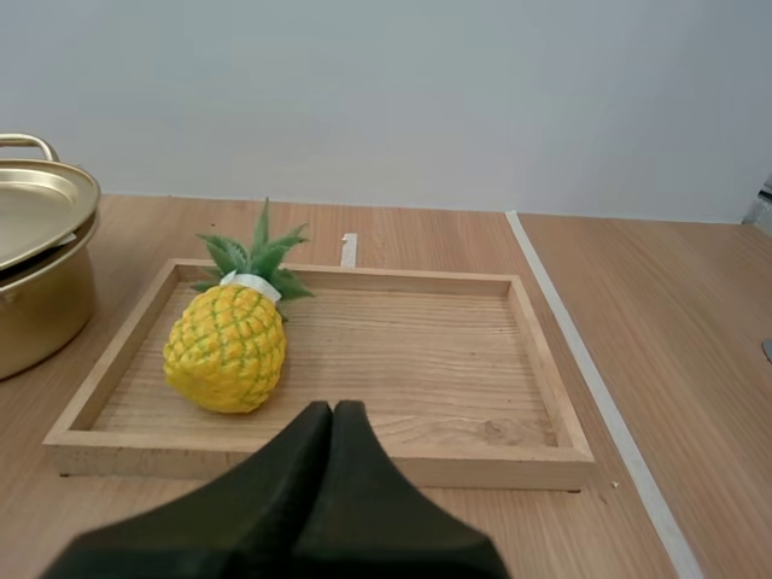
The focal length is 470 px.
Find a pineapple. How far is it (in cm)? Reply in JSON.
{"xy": [223, 350], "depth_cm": 21.9}
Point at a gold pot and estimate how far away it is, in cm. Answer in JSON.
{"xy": [50, 196], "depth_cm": 31.1}
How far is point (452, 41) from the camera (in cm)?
39.1
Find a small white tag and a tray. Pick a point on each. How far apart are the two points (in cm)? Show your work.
Small white tag: pixel (247, 280), depth: about 26.7 cm
Tray: pixel (443, 352), depth: about 30.3 cm
Gap across the image: about 12.4 cm
Depth gap = 30.3 - 26.7 = 3.6 cm
Distance = sqrt(gap across the image^2 + depth gap^2) = sqrt(12.4^2 + 3.6^2) = 12.9 cm
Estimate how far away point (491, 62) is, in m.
0.401
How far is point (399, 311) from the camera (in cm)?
33.3
